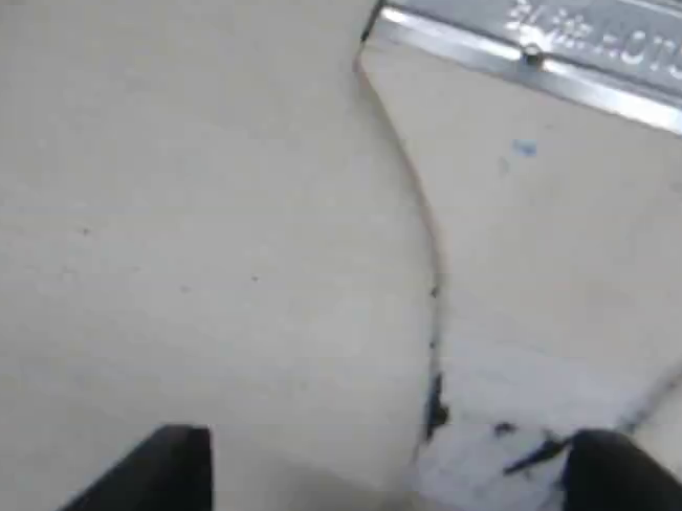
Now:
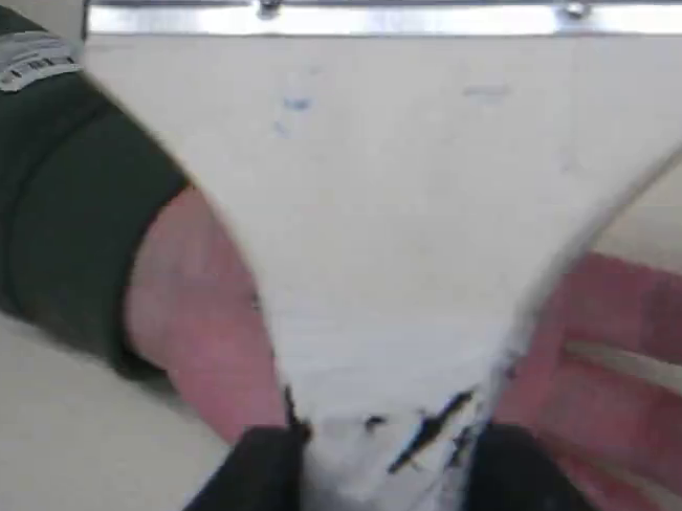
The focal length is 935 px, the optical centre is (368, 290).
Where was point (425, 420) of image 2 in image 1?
moved
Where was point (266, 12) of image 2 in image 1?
moved
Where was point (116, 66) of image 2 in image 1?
moved
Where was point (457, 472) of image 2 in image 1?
moved
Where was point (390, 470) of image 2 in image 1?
moved
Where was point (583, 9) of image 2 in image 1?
moved
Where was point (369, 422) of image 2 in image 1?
moved
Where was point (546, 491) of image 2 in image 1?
on the gripper
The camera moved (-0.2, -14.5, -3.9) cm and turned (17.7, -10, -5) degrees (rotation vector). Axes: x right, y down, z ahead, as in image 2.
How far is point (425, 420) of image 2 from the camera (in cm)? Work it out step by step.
In image 1: it moved, so can't triangulate
Estimated depth ≈ 11.1 cm
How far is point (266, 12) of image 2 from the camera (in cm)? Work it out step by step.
In image 1: it moved, so can't triangulate
Estimated depth ≈ 12.1 cm
